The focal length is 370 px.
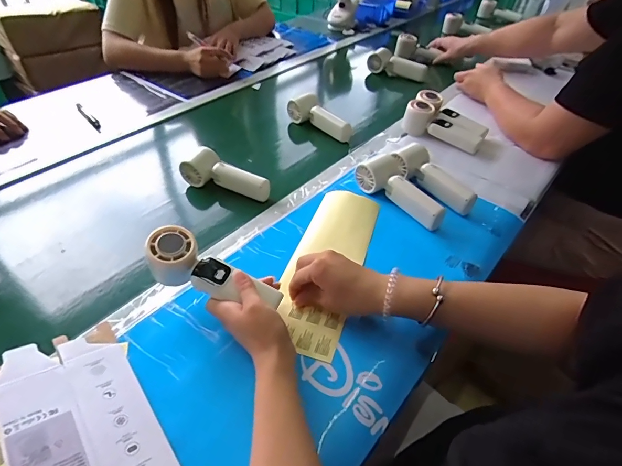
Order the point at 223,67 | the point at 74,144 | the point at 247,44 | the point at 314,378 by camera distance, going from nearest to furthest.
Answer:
the point at 314,378 → the point at 74,144 → the point at 223,67 → the point at 247,44

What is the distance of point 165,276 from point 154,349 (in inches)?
3.35

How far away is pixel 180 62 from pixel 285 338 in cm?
94.8

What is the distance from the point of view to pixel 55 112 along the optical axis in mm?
879

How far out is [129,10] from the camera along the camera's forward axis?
1.117 m

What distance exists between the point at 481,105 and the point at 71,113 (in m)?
0.983

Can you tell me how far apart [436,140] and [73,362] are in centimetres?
73.2

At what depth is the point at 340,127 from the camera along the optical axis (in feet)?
2.579

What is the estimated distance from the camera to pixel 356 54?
1568 millimetres

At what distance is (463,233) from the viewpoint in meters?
0.589

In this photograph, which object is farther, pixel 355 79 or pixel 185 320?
pixel 355 79

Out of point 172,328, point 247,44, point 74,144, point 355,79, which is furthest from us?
point 355,79

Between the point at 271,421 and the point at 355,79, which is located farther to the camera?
the point at 355,79

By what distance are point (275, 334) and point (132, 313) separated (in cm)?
21.4

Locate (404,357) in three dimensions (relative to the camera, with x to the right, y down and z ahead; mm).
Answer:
(110, 148, 436)

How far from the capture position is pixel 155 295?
49.0cm

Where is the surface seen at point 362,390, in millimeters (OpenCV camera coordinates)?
(55, 170, 393)

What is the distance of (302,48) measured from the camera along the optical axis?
129.6cm

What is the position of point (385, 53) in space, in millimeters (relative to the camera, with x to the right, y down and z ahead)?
(216, -519, 1102)

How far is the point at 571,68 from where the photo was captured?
113.9 centimetres

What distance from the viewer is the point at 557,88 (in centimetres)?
116.5

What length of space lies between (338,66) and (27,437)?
1517 mm

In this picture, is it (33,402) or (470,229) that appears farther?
(470,229)
